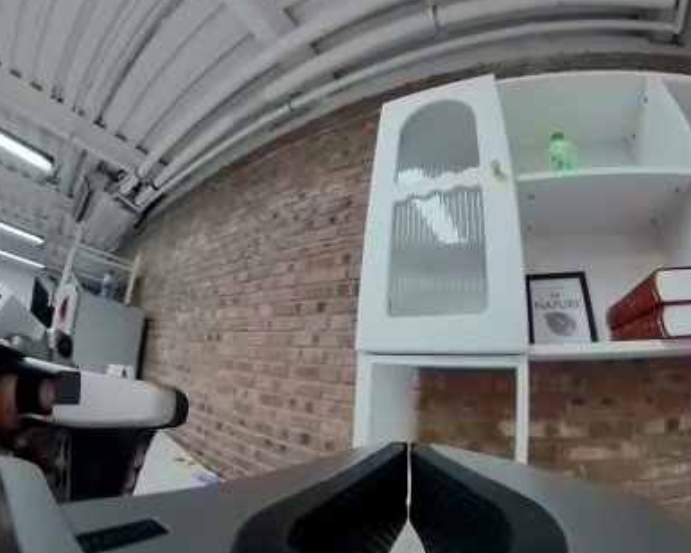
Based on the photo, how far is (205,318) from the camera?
1.44 m

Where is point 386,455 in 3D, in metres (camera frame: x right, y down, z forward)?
(0.013, 0.070, 0.092)

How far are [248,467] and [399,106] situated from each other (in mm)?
1376

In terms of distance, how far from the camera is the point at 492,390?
577 mm

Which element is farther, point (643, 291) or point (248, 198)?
point (248, 198)

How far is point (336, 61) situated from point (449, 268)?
48.35 inches

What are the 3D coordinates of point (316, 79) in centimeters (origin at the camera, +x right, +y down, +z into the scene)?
(-19.3, -102.2, 130.9)

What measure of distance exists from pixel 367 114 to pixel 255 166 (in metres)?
0.78

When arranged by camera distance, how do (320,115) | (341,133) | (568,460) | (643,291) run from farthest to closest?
1. (320,115)
2. (341,133)
3. (568,460)
4. (643,291)

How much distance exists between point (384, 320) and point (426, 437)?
0.41 m

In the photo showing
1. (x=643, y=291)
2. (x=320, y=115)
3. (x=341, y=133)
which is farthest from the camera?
(x=320, y=115)

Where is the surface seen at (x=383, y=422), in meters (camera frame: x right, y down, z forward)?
(0.065, 0.291, 0.490)

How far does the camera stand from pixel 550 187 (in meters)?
0.41

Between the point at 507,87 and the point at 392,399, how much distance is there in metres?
0.80

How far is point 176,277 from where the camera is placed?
1843 millimetres

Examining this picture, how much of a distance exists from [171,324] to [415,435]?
1704 millimetres

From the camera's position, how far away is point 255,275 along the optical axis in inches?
50.45

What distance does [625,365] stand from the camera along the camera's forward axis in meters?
0.40

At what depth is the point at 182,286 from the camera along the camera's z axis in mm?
1739

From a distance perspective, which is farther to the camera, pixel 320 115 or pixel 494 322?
pixel 320 115

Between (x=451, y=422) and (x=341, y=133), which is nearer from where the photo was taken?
(x=451, y=422)

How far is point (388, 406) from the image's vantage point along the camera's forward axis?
516 millimetres

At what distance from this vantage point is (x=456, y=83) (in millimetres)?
574
